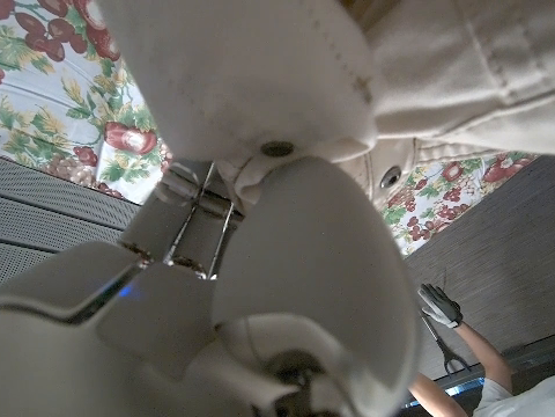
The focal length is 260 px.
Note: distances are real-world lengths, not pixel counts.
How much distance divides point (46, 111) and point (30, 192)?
2.971ft

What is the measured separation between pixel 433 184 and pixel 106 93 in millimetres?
900

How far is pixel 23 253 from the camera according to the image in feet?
3.104

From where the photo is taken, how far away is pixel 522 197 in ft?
5.267

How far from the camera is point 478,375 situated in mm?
1545

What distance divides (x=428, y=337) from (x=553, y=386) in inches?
29.65

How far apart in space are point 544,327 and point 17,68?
2260 millimetres

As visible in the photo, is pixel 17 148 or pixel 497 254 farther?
pixel 497 254

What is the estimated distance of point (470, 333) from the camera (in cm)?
135.2

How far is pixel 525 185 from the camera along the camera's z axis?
5.254 feet

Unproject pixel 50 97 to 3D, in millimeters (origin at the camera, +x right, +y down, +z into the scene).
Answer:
(-384, -172, 417)

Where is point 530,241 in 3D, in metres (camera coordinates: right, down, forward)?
(1.443, 0.176, 1.547)

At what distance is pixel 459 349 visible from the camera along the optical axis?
64.19 inches

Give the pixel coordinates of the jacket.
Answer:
(454,70)

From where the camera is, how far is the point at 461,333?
4.513 ft

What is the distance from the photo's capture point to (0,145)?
438mm

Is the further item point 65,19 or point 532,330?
point 532,330

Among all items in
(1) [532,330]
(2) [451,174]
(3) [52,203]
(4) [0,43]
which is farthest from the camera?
(1) [532,330]
